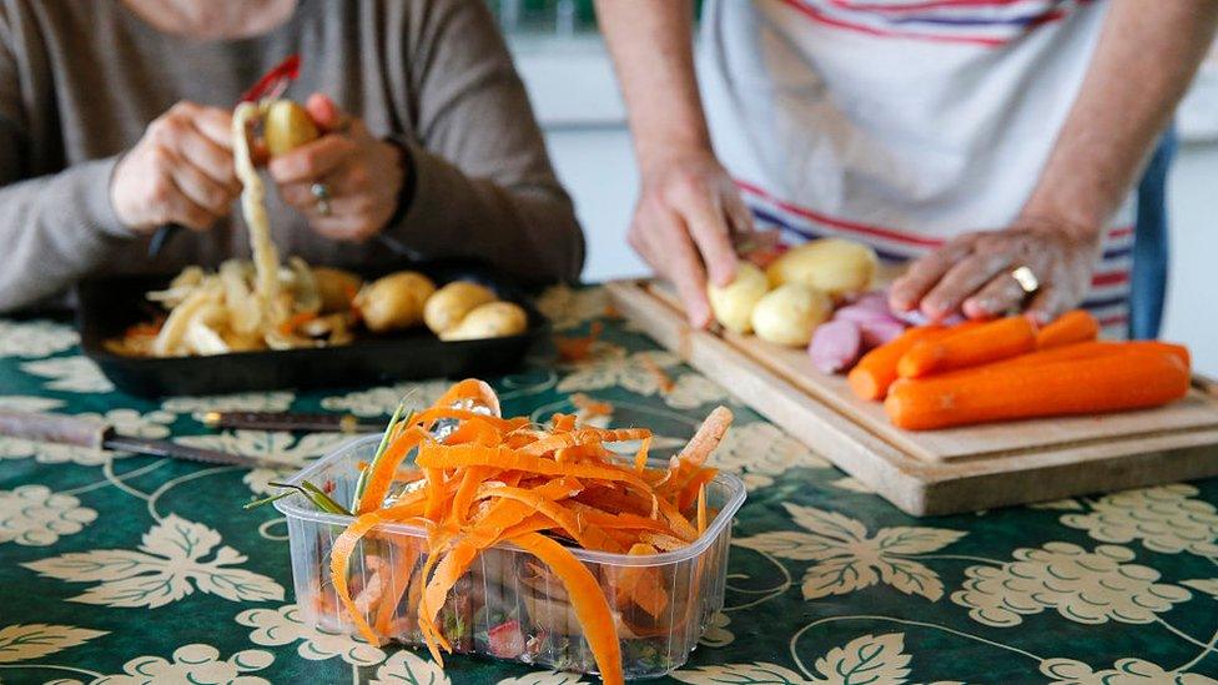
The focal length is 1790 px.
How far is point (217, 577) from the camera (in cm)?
87.1
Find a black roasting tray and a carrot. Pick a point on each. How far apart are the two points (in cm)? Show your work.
Black roasting tray: at (293, 363), depth: about 110.7 cm
Carrot: at (1038, 389), depth: about 103.7 cm
Difference across the image: about 44.5 cm
Depth difference = 110.7 - 103.7 = 7.0 cm
Distance = sqrt(difference across the image^2 + depth difference^2) = sqrt(44.5^2 + 7.0^2) = 45.0 cm
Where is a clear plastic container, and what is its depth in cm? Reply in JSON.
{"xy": [511, 585], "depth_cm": 79.0}
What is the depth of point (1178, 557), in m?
0.916
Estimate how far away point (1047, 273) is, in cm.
119.5
